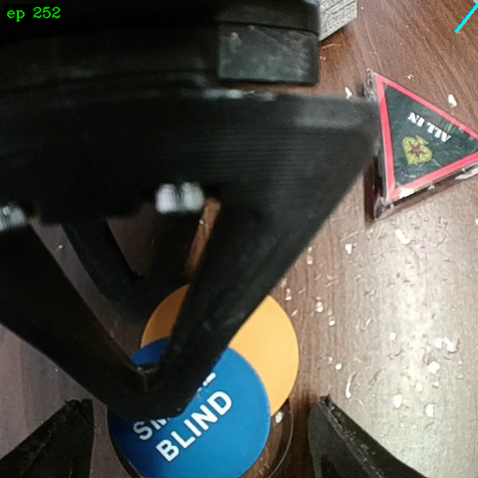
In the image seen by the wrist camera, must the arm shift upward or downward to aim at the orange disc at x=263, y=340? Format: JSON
{"result": "up"}
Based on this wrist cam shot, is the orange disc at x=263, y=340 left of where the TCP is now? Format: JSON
{"result": false}
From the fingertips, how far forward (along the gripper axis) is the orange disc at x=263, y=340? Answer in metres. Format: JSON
{"result_m": 0.011}
